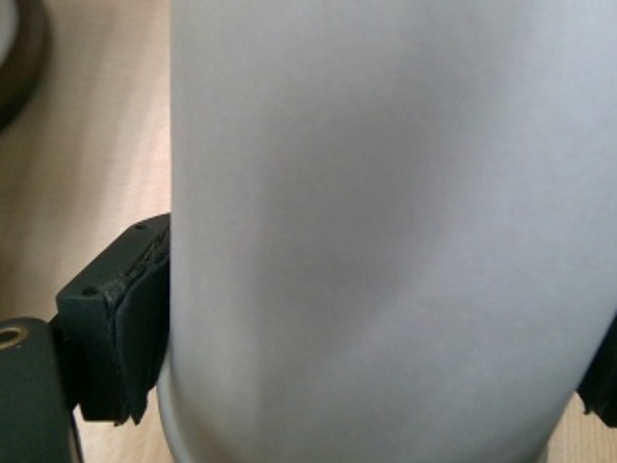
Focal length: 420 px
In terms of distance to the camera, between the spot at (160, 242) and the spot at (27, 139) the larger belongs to the spot at (27, 139).
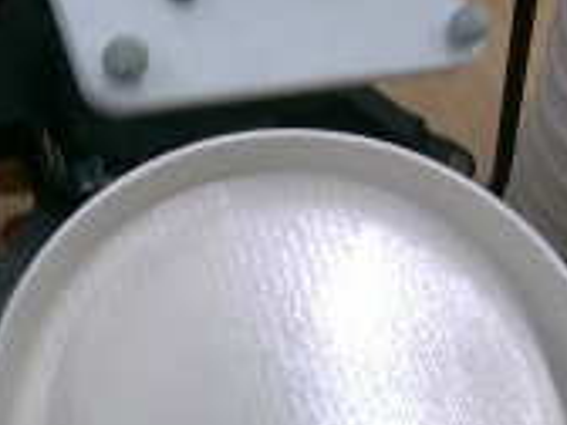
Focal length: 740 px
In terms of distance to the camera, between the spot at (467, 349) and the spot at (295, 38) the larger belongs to the spot at (295, 38).
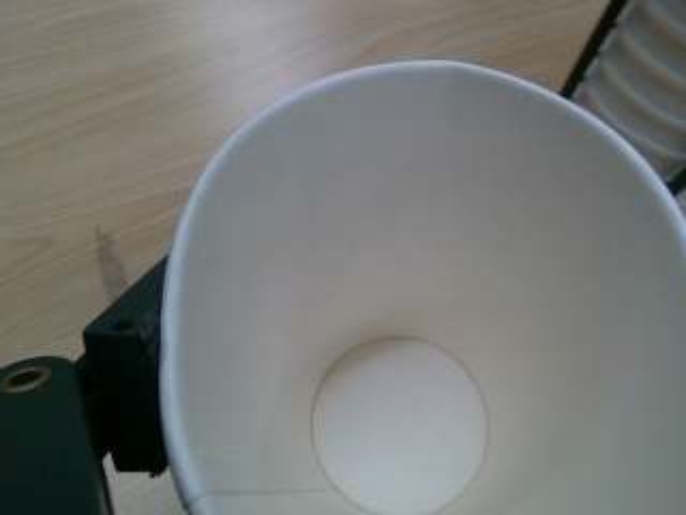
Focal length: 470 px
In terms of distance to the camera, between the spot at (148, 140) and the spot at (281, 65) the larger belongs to the spot at (281, 65).
